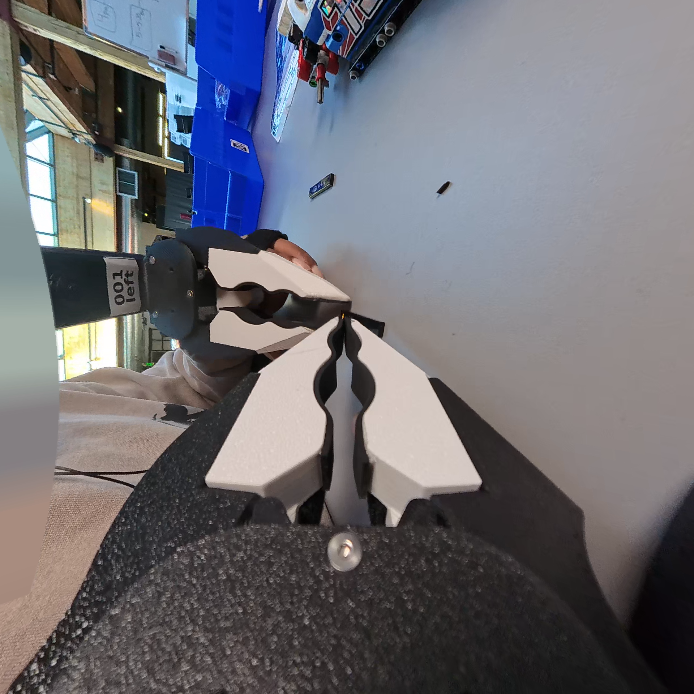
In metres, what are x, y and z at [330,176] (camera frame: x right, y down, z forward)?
(-0.012, -0.127, 0.216)

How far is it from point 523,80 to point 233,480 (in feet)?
0.459

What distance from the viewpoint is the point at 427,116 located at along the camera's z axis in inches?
5.07

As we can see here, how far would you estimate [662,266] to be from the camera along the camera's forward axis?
62 millimetres

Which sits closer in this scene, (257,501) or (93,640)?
(93,640)

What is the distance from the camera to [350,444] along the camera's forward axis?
17.9 cm

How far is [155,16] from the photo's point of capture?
6.692 ft

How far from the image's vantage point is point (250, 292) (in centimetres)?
21.7

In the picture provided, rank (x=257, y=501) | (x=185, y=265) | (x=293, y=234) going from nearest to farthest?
(x=257, y=501), (x=185, y=265), (x=293, y=234)

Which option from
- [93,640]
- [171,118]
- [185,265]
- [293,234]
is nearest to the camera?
[93,640]

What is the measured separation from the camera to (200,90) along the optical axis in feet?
2.039

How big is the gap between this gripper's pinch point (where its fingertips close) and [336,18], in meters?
0.163

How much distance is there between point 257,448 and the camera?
7.1 cm

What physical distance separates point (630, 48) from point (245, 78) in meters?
0.621

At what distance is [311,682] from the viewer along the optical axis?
0.122 ft

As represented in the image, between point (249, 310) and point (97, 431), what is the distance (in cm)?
16.7

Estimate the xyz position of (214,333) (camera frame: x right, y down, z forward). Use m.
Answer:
(-0.095, -0.010, 0.209)

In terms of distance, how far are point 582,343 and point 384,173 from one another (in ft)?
0.429

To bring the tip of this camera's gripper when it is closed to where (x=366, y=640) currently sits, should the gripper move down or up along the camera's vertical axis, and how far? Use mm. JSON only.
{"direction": "down", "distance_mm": 55}

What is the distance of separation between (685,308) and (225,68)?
2.184ft

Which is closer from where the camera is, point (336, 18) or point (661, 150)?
point (661, 150)

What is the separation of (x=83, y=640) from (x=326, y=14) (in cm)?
25.1

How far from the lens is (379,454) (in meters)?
0.070

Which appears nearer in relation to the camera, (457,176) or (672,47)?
(672,47)

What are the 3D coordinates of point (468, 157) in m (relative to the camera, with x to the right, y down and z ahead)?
(0.045, -0.070, 0.108)

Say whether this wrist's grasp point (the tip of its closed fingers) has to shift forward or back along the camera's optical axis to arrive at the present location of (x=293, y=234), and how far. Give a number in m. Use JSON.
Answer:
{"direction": "forward", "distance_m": 0.155}

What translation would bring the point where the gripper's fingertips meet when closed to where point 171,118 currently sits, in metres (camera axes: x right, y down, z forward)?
(-2.444, -3.171, 3.911)
